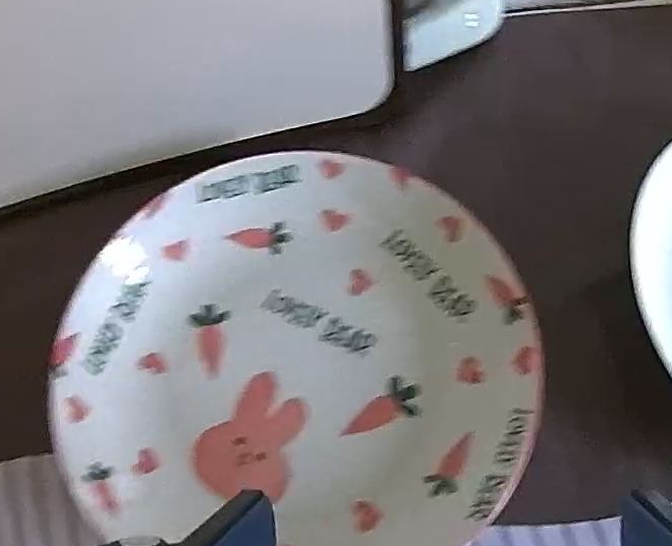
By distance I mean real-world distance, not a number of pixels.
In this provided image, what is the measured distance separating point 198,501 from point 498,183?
194 millimetres

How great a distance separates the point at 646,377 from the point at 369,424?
0.121m

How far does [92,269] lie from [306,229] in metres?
0.093

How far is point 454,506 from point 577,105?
21.4cm

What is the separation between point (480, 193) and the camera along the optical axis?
1.140 feet

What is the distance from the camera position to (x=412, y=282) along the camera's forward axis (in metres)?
0.319

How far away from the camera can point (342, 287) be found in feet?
1.062

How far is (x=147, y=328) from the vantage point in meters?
0.312

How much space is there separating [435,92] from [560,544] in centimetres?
22.1

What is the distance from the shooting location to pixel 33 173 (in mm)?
346

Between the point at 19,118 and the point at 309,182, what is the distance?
13.5cm

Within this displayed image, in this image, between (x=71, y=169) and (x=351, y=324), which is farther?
(x=71, y=169)

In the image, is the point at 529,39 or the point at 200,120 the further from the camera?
the point at 529,39

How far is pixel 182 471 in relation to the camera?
0.294 meters

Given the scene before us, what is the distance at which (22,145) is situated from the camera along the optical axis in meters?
0.331

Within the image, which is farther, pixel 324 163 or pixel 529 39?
pixel 529 39

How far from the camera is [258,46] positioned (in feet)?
1.063

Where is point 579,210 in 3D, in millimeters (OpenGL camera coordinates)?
(113, 30, -344)

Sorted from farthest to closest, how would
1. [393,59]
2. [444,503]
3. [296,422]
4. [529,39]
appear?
1. [529,39]
2. [393,59]
3. [296,422]
4. [444,503]

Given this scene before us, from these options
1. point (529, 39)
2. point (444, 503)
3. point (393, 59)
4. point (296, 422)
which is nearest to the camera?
point (444, 503)

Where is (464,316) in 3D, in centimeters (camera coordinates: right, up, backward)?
(5.2, -1.7, -30.6)

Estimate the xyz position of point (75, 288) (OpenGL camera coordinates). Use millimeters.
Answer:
(-117, -6, -330)

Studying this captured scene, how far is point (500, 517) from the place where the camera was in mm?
284
